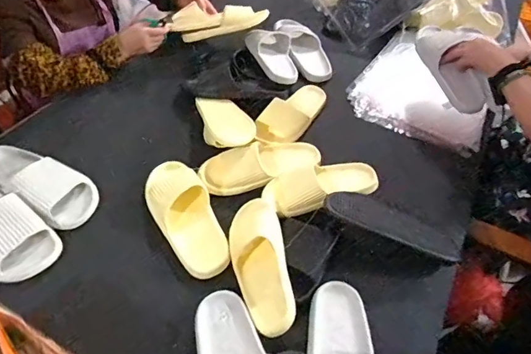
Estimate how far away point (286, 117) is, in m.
1.060
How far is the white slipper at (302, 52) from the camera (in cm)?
130.4
